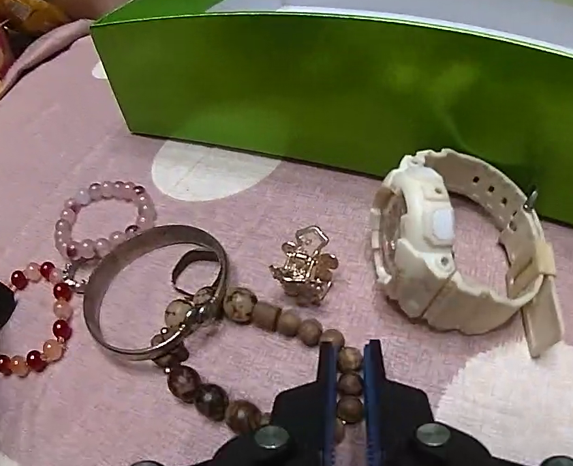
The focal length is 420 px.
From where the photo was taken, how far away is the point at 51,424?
12.8 centimetres

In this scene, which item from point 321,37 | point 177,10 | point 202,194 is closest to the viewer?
point 321,37

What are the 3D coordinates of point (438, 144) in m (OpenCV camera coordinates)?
(0.057, -0.035, 0.151)

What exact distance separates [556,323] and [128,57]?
0.717ft

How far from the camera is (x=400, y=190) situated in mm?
122

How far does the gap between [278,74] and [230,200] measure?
5.9cm

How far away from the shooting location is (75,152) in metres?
0.24

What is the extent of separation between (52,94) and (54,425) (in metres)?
0.30

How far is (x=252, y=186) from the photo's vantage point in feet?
0.62

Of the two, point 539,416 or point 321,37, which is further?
point 321,37

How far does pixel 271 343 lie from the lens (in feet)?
0.45

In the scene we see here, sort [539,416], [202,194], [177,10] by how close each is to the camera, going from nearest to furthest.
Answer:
[539,416] → [202,194] → [177,10]

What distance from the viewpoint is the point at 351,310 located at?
142 mm

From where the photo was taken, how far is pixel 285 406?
3.67 inches

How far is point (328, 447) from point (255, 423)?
45mm

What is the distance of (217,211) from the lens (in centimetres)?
18.4

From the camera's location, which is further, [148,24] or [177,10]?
[177,10]

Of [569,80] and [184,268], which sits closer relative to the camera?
[569,80]

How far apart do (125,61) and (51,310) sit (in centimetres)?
12.5

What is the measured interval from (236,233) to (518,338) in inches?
4.59

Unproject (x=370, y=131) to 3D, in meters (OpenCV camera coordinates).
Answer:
(0.033, -0.041, 0.162)

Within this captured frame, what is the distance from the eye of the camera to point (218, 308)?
14.5 cm

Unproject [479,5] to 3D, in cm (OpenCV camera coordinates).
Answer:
(14.1, -17.8, 26.4)
